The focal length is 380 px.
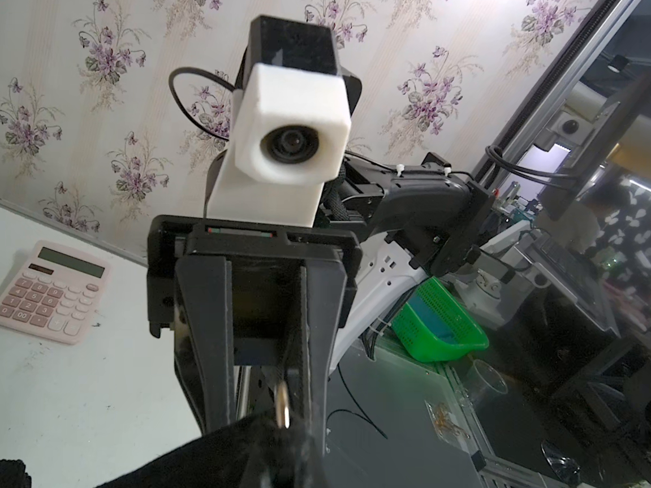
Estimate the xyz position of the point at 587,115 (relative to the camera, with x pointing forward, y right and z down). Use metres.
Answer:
(0.699, 0.445, -0.208)

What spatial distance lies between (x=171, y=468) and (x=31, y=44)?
777 millimetres

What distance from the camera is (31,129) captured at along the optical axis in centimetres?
66.1

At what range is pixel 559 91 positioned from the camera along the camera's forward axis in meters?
0.691

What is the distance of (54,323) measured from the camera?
1.660 feet

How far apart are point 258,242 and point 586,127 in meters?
0.741

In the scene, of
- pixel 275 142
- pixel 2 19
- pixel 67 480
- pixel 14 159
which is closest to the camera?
pixel 275 142

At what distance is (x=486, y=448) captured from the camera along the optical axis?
859mm

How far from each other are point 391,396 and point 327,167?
76.9 centimetres

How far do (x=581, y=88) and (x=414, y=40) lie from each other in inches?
11.45

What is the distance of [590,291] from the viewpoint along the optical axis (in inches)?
26.97

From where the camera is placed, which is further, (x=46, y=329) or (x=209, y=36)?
(x=209, y=36)

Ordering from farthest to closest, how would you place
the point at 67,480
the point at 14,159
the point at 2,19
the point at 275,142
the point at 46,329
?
1. the point at 14,159
2. the point at 2,19
3. the point at 46,329
4. the point at 67,480
5. the point at 275,142

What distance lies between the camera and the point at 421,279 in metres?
0.507

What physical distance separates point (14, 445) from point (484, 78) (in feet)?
2.804

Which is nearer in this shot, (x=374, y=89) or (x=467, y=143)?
(x=374, y=89)

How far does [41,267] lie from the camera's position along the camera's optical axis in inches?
21.55

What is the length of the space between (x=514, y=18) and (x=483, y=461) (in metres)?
0.769

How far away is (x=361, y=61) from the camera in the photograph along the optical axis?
686mm

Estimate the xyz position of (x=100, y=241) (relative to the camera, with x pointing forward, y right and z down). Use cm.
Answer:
(76.4, -48.0, -0.4)

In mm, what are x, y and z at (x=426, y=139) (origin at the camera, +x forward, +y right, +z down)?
(754, 189, -188)

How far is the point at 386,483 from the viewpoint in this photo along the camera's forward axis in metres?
0.637

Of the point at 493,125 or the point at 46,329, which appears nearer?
the point at 46,329
